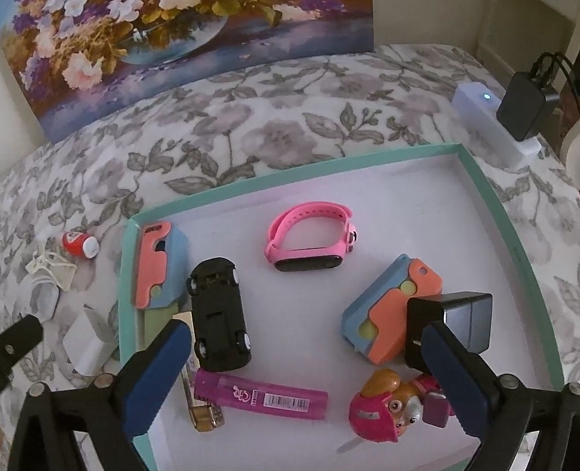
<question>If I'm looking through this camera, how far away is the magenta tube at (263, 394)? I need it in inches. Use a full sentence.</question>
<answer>The distance from the camera to the magenta tube at (263, 394) is 5.7 inches.</answer>
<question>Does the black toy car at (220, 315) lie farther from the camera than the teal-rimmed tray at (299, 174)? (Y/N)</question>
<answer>N</answer>
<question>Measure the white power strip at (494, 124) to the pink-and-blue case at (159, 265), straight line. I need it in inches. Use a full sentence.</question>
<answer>The direct distance between the white power strip at (494, 124) and the pink-and-blue case at (159, 265) works out to 13.5 inches.</answer>
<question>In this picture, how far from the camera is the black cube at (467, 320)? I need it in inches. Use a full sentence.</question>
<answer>The black cube at (467, 320) has a depth from the camera of 4.9 inches.</answer>
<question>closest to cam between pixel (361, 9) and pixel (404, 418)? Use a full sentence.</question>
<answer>Pixel (361, 9) and pixel (404, 418) differ in depth, and the closer of them is pixel (404, 418).</answer>
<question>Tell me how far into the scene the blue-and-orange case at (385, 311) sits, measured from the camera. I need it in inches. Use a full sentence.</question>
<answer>As far as I can tell, the blue-and-orange case at (385, 311) is 6.2 inches from the camera.</answer>
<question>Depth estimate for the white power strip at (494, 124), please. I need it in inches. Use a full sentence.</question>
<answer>Seen from the camera, the white power strip at (494, 124) lies at a depth of 8.6 inches.</answer>
